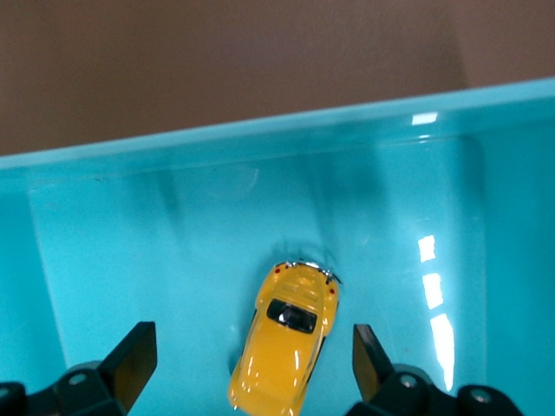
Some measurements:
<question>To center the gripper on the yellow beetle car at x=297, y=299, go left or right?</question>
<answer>right</answer>
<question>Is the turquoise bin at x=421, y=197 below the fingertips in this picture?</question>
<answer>no</answer>
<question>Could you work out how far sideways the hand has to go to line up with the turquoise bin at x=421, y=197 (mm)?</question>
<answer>right by 88 mm</answer>
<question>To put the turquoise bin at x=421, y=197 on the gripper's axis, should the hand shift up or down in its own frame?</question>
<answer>up</answer>
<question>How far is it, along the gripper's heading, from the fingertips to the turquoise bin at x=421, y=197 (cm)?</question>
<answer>2.6 cm</answer>
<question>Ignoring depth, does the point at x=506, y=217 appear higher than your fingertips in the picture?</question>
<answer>yes</answer>
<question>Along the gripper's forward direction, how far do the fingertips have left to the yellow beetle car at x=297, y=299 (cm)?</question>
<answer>1.9 cm</answer>
